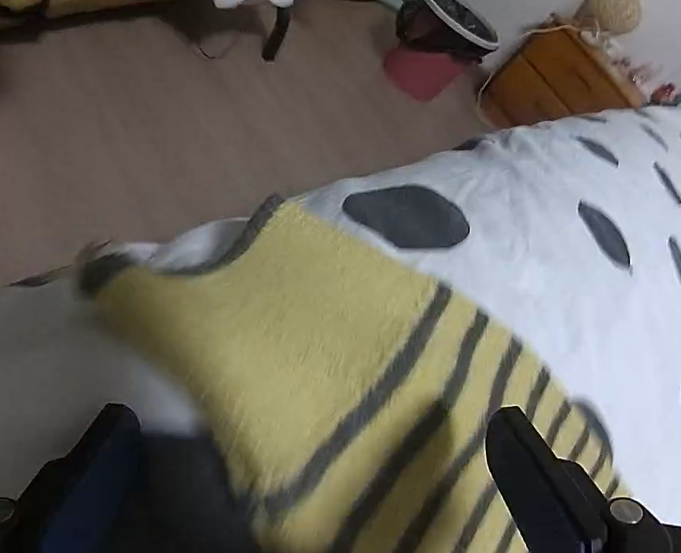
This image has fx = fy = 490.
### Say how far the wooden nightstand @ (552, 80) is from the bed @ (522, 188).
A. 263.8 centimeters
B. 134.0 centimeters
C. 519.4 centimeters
B.

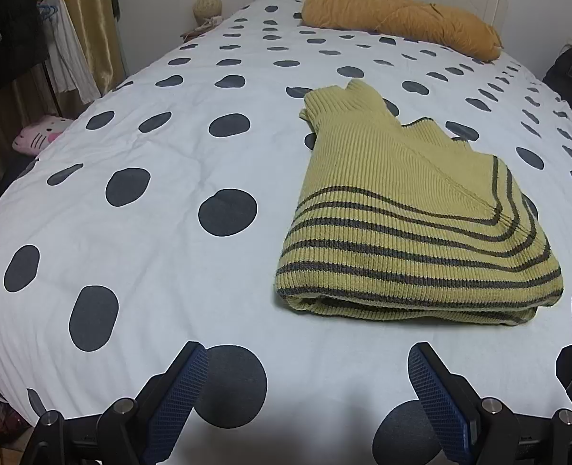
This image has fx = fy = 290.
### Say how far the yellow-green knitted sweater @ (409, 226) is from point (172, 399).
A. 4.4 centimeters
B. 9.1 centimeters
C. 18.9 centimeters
C.

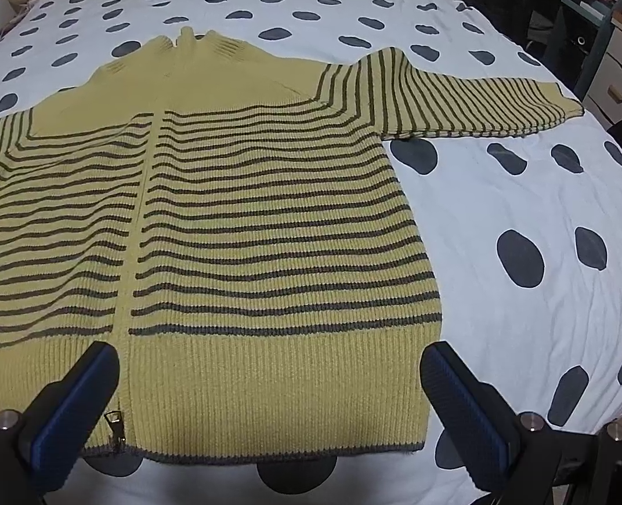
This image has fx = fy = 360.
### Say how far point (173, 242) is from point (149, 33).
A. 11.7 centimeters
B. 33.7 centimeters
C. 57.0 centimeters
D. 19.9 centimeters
C.

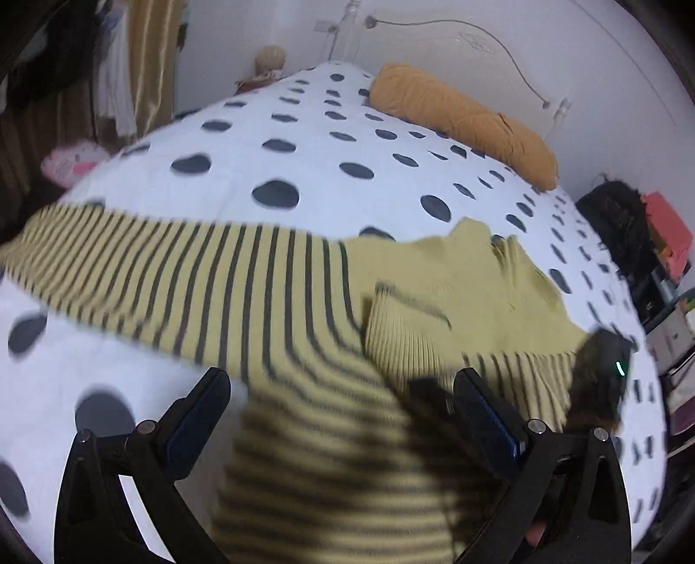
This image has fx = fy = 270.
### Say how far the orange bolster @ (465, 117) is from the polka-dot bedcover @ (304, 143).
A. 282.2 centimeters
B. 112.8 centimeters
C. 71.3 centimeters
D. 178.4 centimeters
C.

